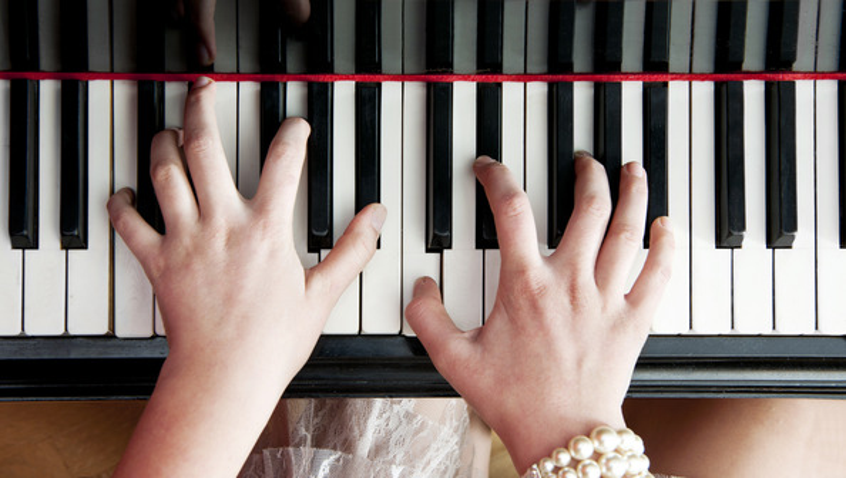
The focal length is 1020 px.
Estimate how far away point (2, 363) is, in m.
0.582
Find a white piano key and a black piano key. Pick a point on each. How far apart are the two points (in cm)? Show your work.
White piano key: at (50, 245), depth: about 57.6 cm
Black piano key: at (23, 164), depth: about 56.8 cm
Gap in the image plane: about 4.7 cm
Depth gap = 57.6 - 56.8 = 0.8 cm
Straight-line distance = sqrt(gap in the image plane^2 + depth gap^2) = sqrt(4.7^2 + 0.8^2) = 4.8 cm
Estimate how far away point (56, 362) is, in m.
0.584
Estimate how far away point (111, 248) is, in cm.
57.8
